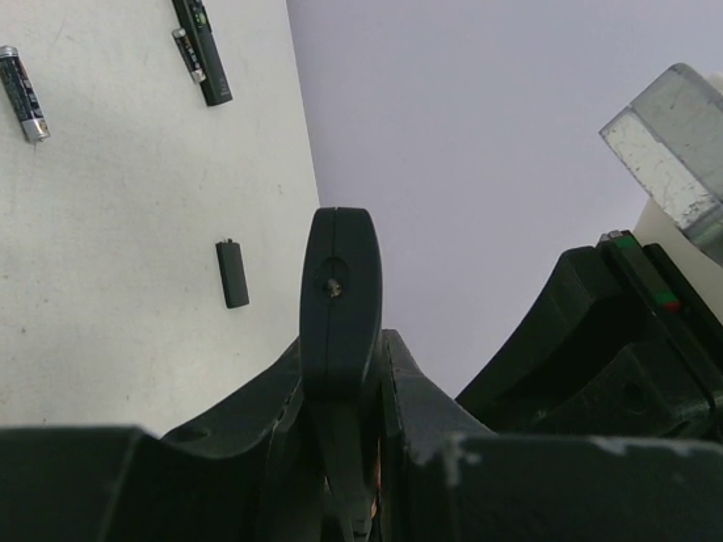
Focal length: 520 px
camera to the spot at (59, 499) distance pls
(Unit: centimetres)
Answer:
3.2 centimetres
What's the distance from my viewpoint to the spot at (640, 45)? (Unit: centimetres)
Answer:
74.1 centimetres
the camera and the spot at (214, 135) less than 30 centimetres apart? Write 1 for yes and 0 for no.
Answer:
0
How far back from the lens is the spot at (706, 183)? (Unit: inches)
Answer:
4.0 inches
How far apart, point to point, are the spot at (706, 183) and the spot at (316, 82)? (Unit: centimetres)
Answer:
80.2 centimetres
